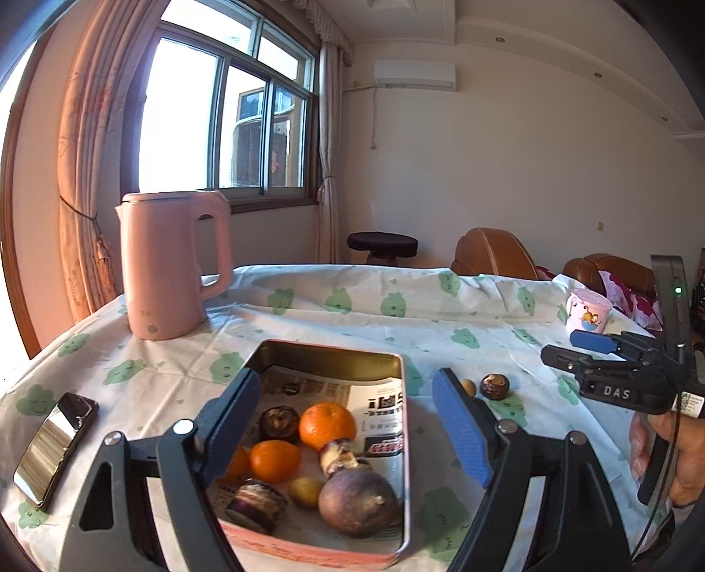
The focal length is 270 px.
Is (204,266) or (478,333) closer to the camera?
(478,333)

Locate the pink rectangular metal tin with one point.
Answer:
(399, 445)

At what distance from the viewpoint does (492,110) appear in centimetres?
176.8

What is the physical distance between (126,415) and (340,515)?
23.6cm

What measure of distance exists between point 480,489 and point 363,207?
8.541 feet

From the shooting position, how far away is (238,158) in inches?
56.92

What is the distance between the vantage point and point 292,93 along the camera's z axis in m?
1.69

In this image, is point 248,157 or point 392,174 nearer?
point 248,157

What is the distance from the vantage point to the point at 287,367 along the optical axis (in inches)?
11.55

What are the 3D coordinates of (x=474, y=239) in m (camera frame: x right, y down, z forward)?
(0.845, -0.404, 1.588)

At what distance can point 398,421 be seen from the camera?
0.741 feet

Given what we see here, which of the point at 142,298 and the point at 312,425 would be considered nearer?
the point at 312,425

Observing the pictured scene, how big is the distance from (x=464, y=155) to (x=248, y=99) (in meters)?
1.88

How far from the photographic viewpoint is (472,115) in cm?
186.4

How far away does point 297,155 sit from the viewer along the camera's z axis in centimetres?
207.6

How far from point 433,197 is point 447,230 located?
33.8 centimetres

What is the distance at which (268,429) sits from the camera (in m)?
0.20

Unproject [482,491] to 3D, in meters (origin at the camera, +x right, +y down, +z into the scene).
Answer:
(0.110, 0.152, 0.154)
